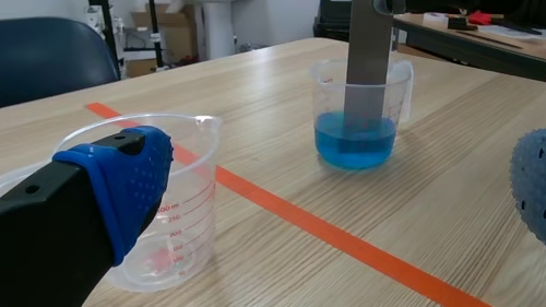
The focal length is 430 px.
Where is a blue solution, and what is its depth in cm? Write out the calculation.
Location: (364, 148)
Endpoints: (315, 136), (392, 147)
Span in the image = sqrt((392 - 315)^2 + (147 - 136)^2) = 78 px
Real span: about 7.3 cm
Depth = focal length * real span / span in the image = 430 * 7.3 / 78 = 40.2 cm
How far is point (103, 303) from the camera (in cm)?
25.1
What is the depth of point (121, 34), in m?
2.233
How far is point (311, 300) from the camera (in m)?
0.257
